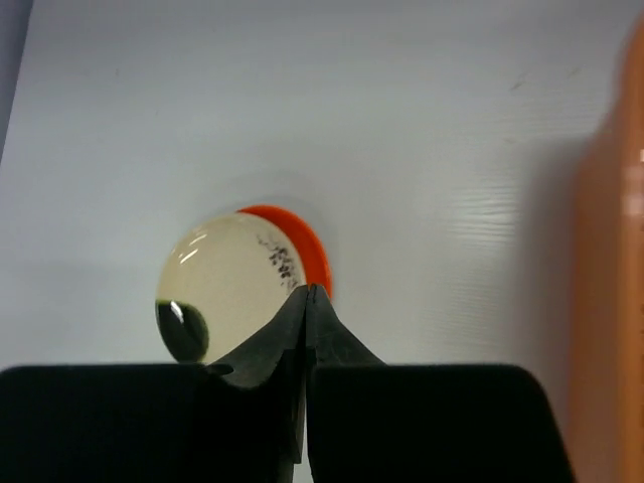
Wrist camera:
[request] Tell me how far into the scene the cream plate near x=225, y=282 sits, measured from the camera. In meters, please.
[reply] Estimated at 0.382 m.
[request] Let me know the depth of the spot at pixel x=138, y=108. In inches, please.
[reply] It's about 18.7 in away.
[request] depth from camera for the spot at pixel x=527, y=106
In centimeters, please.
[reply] Approximately 33.4 cm.
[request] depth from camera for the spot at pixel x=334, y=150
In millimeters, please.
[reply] The spot at pixel x=334, y=150 sits about 384 mm away.
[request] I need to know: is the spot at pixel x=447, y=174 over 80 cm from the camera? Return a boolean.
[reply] false
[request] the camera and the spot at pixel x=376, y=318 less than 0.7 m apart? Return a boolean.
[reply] true
